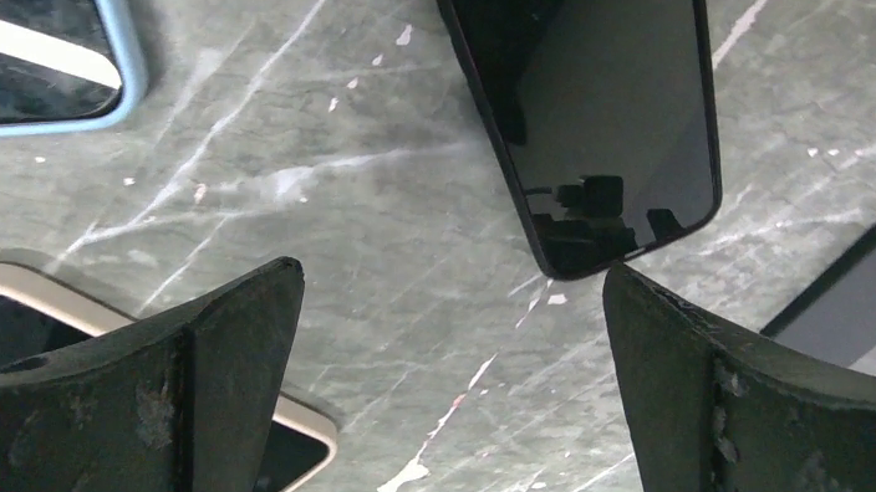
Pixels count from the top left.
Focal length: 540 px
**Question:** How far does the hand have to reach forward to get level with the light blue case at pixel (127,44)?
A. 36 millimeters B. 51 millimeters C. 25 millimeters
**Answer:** A

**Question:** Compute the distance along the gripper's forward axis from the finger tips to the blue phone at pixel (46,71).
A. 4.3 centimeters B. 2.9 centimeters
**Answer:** B

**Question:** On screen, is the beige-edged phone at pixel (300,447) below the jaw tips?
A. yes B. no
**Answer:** A

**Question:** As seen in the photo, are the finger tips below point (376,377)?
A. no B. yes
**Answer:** A

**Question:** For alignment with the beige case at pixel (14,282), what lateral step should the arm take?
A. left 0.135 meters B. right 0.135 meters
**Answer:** A

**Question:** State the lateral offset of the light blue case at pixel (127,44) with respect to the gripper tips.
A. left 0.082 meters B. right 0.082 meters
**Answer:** A

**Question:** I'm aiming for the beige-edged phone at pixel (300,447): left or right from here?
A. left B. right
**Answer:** A

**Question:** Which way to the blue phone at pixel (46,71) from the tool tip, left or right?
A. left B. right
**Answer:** A

